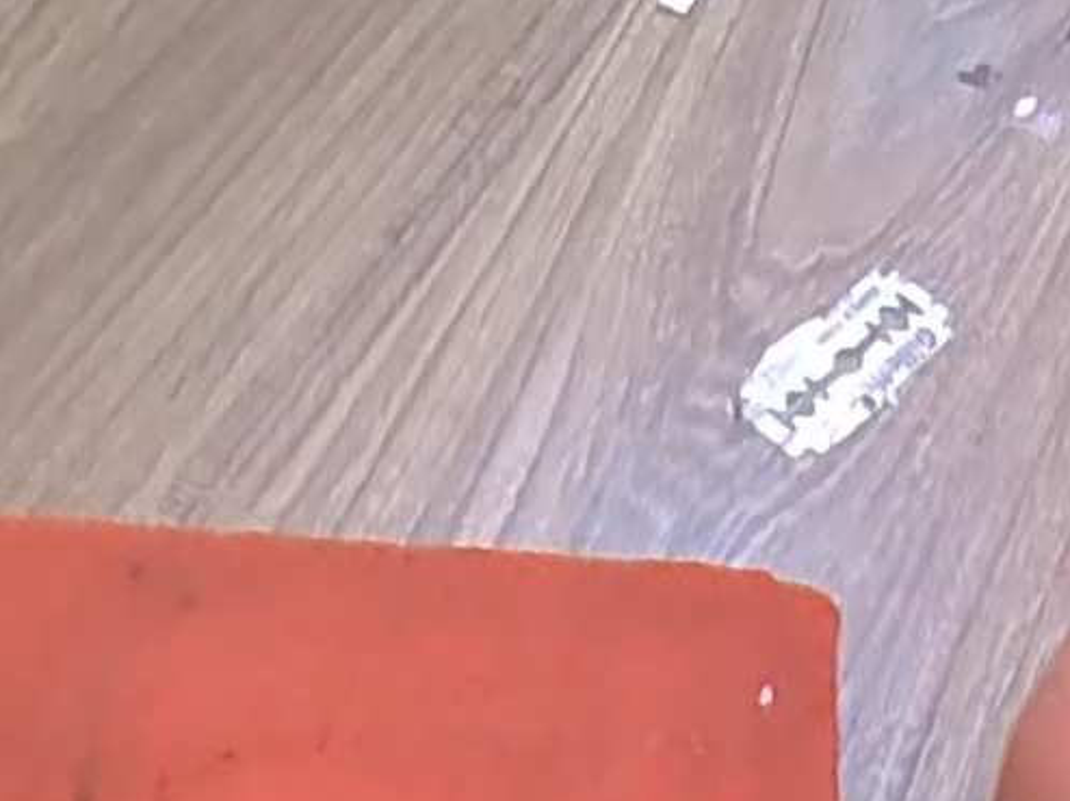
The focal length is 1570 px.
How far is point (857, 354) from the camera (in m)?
0.268
